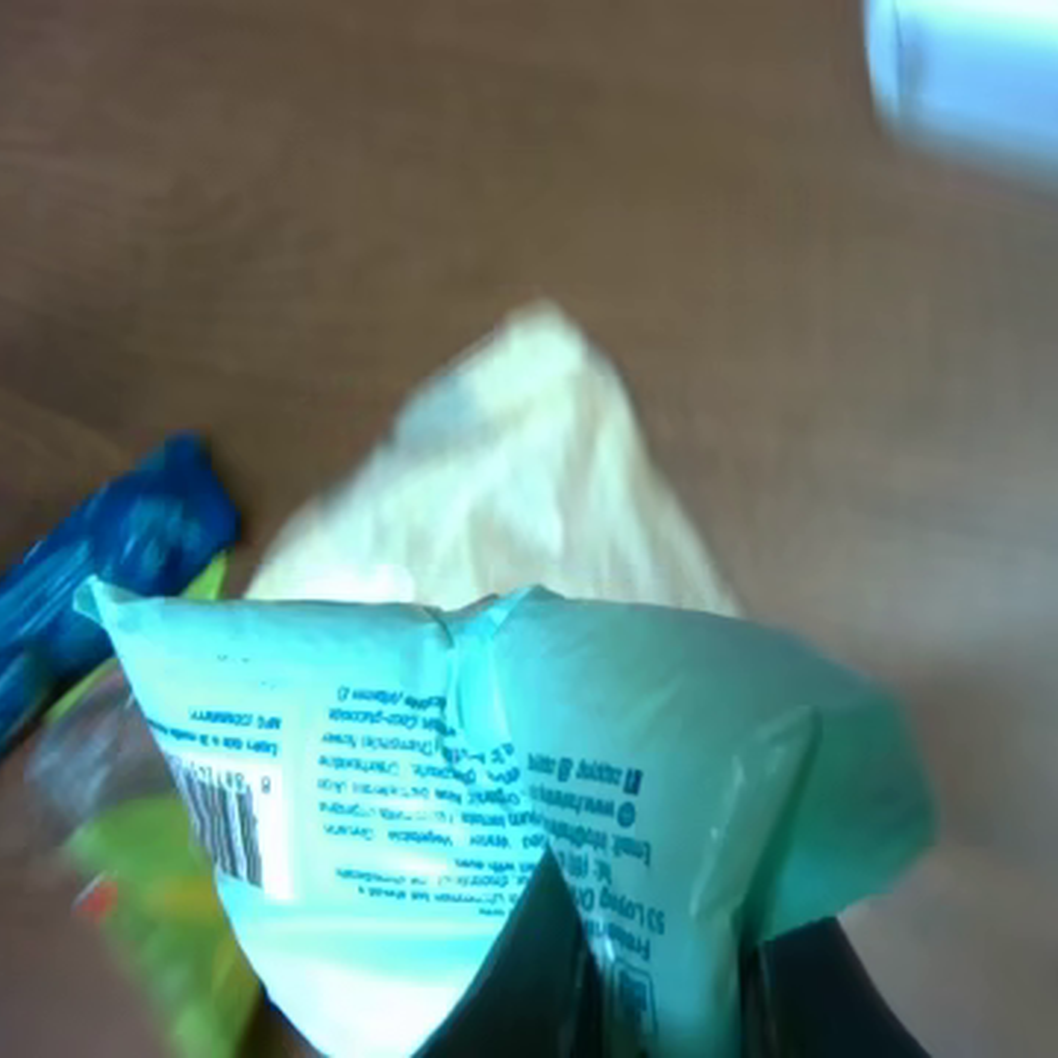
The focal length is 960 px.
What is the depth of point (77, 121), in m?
0.47
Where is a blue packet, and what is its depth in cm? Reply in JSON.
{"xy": [142, 533], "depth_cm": 36.1}
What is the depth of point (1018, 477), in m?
0.29
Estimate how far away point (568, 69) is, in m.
0.38
